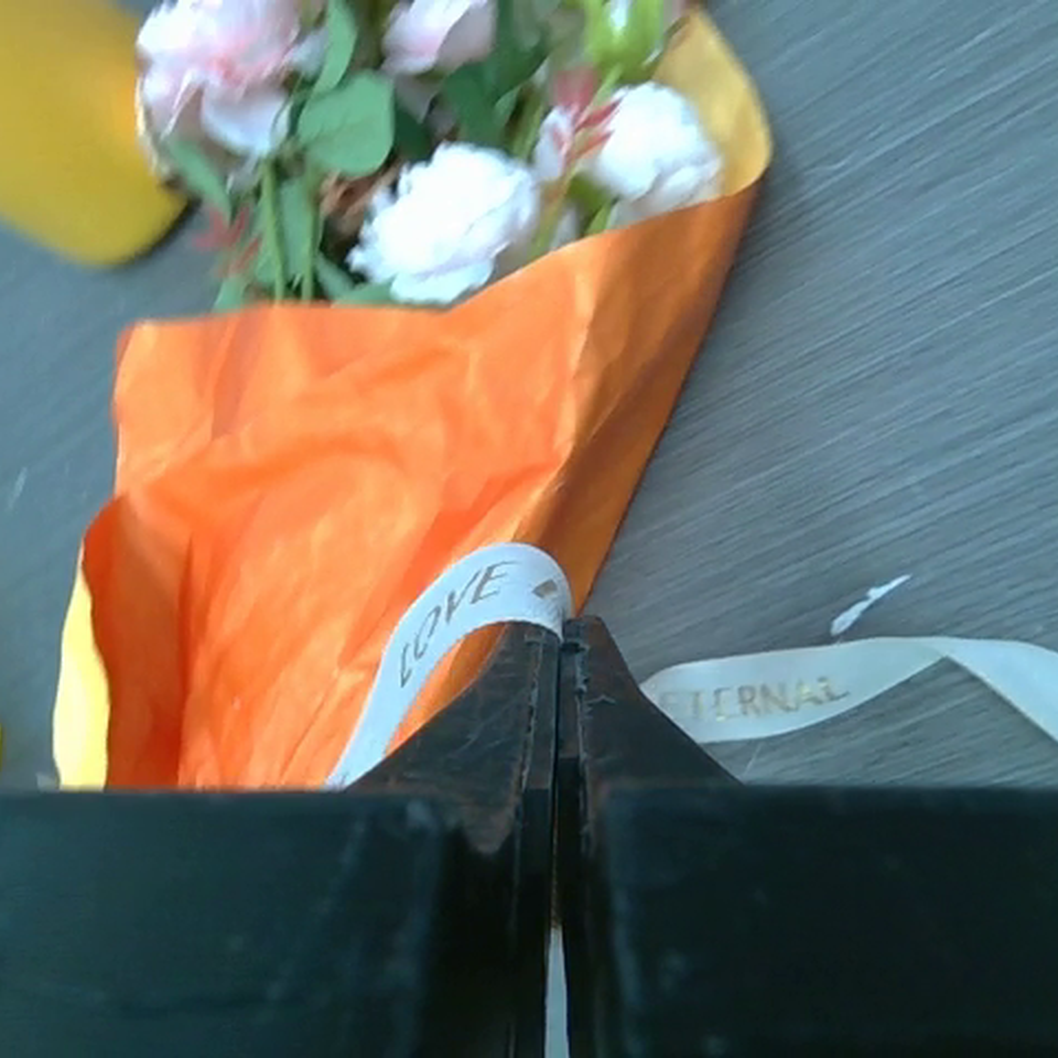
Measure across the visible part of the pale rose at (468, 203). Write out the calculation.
Actual size ≈ 5.4 cm
Edges: (388, 283), (513, 159)
Size in the image = sqrt((513 - 388)^2 + (283 - 159)^2) = 176 px
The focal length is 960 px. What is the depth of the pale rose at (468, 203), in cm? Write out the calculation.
Distance = focal length * actual size / size in the image = 960 * 5.4 / 176 = 29.5 cm
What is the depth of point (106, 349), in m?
0.49
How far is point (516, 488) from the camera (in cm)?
26.3
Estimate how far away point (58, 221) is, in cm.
45.0
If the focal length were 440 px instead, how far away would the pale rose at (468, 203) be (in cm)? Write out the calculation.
Distance = focal length * actual size / size in the image = 440 * 5.4 / 176 = 13.5 cm
